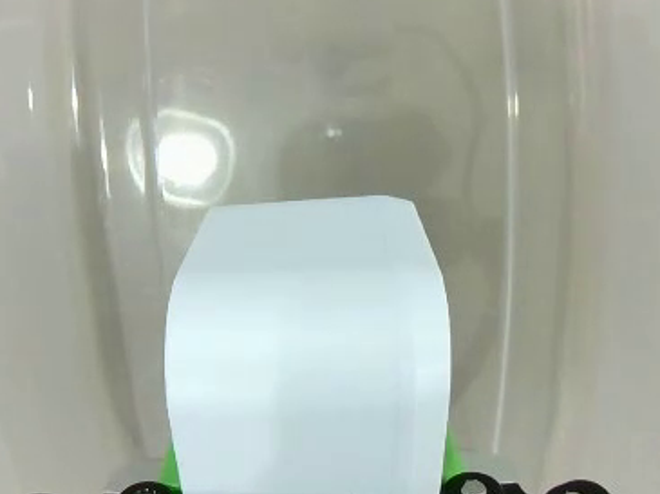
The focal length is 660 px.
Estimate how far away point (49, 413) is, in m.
0.240
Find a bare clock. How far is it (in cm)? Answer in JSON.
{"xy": [306, 330], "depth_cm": 9.4}
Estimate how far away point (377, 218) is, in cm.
12.1
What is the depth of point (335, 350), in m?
0.093
